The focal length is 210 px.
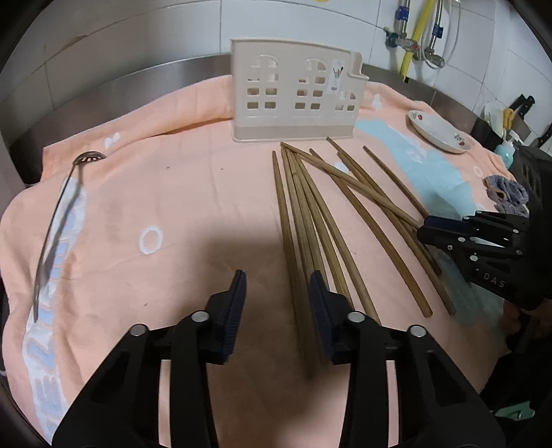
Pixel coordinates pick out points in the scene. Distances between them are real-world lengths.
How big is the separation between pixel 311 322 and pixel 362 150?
258 mm

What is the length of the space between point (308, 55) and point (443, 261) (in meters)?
0.274

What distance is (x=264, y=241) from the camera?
6.75 inches

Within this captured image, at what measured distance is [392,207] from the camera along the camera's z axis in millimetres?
206

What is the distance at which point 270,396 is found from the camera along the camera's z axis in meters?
0.098

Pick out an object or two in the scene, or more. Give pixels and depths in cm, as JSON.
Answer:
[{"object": "terry towel", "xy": [189, 192], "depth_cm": 20.1}]

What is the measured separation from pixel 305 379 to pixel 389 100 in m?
0.559

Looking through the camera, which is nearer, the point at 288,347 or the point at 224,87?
the point at 288,347

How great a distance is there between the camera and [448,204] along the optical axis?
230mm

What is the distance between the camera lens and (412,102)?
0.410 metres

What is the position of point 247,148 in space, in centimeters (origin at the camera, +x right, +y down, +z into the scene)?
(-3.8, -9.6, 26.0)

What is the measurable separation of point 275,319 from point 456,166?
1.476 feet

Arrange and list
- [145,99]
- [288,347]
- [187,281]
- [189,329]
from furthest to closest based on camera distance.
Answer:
[145,99] > [187,281] > [288,347] > [189,329]

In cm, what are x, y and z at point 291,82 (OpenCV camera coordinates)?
(1.6, -17.1, 21.7)

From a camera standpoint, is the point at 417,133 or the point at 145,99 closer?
the point at 145,99

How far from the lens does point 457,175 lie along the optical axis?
11.38 inches

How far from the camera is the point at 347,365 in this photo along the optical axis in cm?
11.2

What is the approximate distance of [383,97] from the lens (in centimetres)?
39.7
